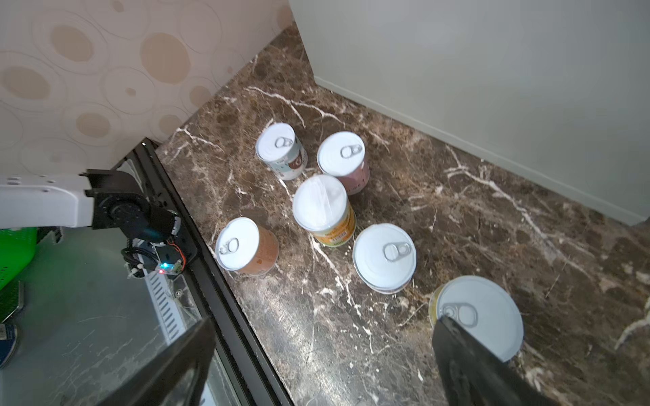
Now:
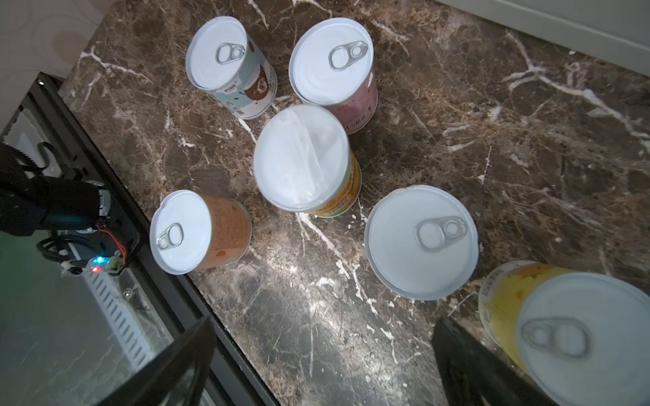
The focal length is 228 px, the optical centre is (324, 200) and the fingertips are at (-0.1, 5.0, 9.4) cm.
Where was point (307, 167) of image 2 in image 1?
[323, 207]
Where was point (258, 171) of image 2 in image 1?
[294, 207]
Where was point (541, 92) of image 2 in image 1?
[466, 180]
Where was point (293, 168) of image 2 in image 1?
[315, 207]
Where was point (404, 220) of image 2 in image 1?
[376, 242]
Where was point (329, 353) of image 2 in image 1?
[325, 345]
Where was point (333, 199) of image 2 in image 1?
[336, 227]
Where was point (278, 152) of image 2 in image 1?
[307, 198]
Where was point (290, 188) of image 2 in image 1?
[312, 218]
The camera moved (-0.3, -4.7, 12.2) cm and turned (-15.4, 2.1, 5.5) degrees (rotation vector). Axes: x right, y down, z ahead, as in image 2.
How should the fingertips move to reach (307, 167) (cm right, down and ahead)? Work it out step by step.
In image 1: (323, 207)
Lens distortion: small, but non-square pixels can throw off triangulation
Estimated depth ≈ 16.3 cm
Right of the camera ≈ -1.3 cm
Down from the camera ≈ -2.2 cm
From the fingertips = (right, down, depth) - fingertips = (-1.3, -2.2, 16.3) - (-0.1, 5.0, 9.4) = (-1.2, -7.2, 6.9) cm
Between the fingers? no
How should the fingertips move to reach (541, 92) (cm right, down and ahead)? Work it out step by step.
In image 1: (466, 180)
Lens distortion: small
Corrected for the turn = (466, 180) rotated by (15.4, -2.1, -5.5) degrees = (458, 102)
Disparity in x = 458 - 541 = -83 px
Pixels from centre = 458 - 324 = 134 px
Depth = (focal length · move right - pixels from centre · move ahead) / disparity = (228 · (-0.3) - 134 · 12.2) / (-83) = (-68.4 - 1634.8) / (-83) = -1703.2 / (-83) = 20.5 cm
Right of the camera ≈ 19.6 cm
Down from the camera ≈ -9.1 cm
From the fingertips = (right, down, depth) - fingertips = (19.6, -9.1, 20.5) - (-0.1, 5.0, 9.4) = (19.7, -14.1, 11.1) cm
Between the fingers? no
